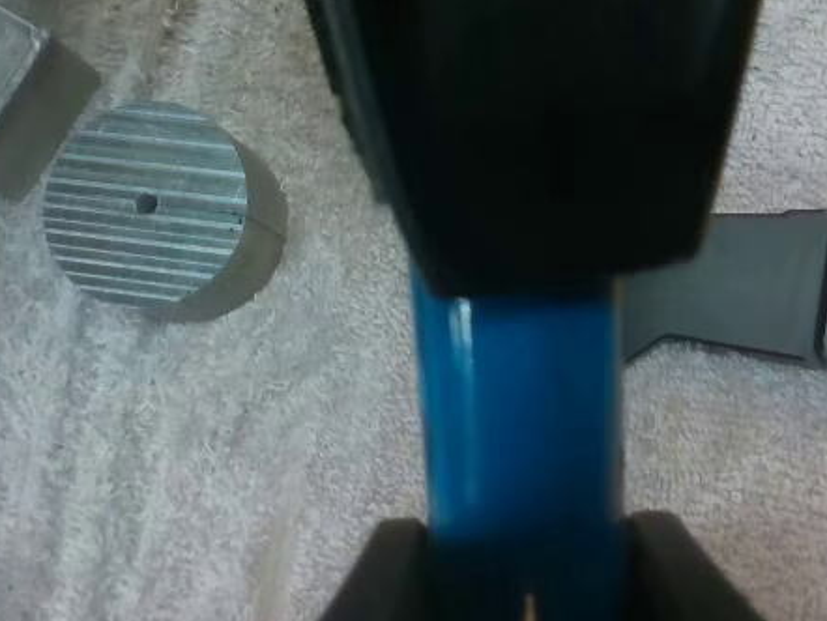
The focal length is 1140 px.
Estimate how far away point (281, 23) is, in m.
0.298
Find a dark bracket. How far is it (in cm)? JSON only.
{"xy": [756, 288], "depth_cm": 25.8}
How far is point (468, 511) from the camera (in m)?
0.085
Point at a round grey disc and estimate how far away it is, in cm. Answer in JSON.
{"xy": [165, 216], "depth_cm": 26.3}
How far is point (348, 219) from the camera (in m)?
0.286
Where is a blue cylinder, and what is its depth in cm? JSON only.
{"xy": [519, 369], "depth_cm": 8.2}
